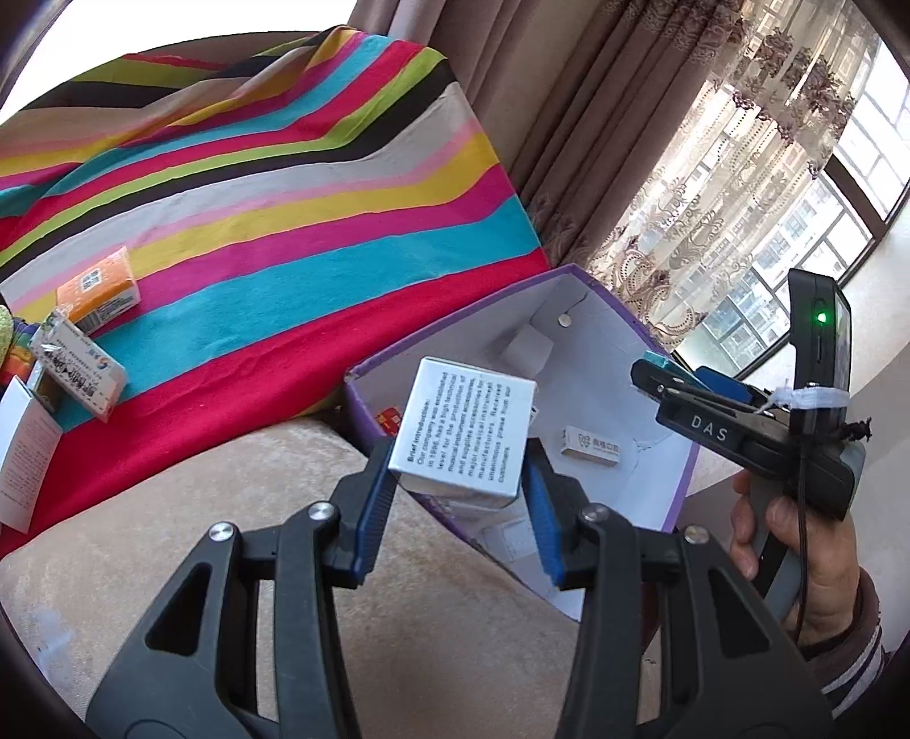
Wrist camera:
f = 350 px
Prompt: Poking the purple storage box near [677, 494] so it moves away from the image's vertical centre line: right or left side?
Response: left

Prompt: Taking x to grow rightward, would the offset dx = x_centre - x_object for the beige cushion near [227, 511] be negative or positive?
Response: positive

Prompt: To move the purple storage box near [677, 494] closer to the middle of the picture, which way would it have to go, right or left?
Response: left

